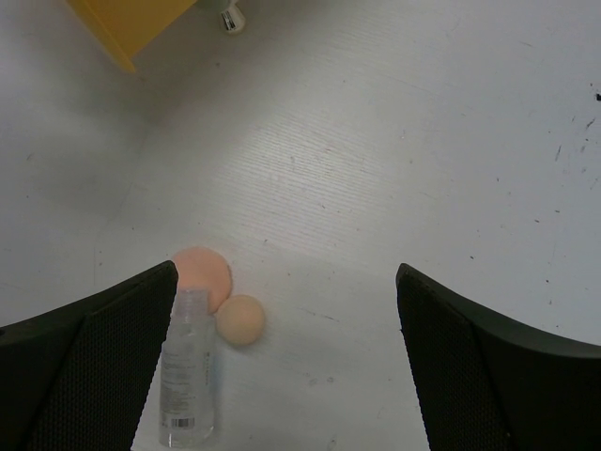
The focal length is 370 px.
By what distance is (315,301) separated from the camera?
319mm

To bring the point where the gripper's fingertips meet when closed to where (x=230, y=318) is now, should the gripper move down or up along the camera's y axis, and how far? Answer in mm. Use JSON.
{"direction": "down", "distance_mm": 49}

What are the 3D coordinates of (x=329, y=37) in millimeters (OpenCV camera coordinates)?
(27, -184, 346)

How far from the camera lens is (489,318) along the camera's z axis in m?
0.092

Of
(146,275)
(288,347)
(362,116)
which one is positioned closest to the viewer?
(146,275)

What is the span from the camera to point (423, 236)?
32.8 centimetres

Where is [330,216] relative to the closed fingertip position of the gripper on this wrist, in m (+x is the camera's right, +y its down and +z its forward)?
(0.032, -0.029, 0.178)

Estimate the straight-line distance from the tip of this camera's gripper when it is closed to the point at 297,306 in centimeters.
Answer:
17.6

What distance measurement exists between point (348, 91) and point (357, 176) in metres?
0.081

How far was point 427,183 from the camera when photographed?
0.334 m

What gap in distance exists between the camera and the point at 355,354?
0.315 metres

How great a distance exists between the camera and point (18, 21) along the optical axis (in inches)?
13.28

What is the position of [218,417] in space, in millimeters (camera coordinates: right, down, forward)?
(-69, 156, 306)

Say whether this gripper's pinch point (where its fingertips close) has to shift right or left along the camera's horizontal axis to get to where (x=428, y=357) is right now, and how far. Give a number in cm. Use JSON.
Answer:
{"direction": "right", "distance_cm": 4.5}

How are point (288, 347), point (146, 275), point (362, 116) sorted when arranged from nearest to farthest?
point (146, 275) < point (288, 347) < point (362, 116)

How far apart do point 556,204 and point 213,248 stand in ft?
1.032

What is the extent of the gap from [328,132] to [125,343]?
10.68 inches

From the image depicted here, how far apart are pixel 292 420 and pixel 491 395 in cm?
26.8

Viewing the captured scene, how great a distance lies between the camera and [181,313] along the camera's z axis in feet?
0.926

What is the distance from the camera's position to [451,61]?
34.7 centimetres

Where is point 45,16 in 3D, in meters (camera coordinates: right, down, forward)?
(-0.237, -0.199, 0.338)

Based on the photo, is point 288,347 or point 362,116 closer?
point 288,347

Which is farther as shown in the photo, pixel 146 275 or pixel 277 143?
pixel 277 143

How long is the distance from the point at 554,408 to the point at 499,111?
13.78 inches

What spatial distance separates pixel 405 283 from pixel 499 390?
6.6 centimetres

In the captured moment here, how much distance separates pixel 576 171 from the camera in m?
0.339

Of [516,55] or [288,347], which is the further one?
[516,55]
